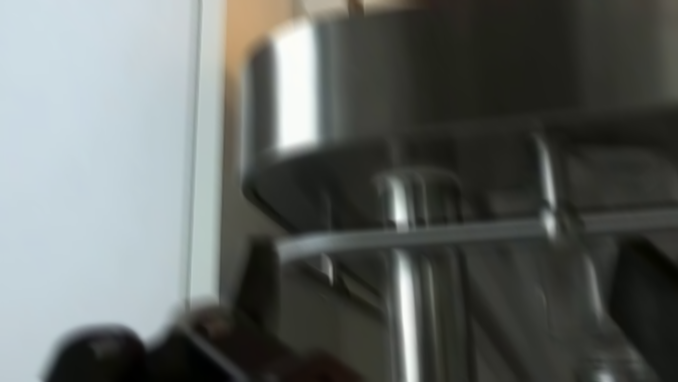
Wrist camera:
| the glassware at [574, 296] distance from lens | 207mm |
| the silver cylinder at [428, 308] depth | 222mm |
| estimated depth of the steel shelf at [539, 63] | 197mm |
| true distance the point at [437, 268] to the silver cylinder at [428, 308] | 15mm |
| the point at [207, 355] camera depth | 106mm |
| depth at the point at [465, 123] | 198mm |
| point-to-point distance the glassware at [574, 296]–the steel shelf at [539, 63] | 77mm |
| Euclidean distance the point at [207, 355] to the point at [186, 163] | 296mm |
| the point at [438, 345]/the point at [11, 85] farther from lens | the point at [11, 85] |
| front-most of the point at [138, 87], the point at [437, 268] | the point at [437, 268] |
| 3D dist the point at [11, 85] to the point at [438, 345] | 372mm |
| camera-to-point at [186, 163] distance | 390mm |
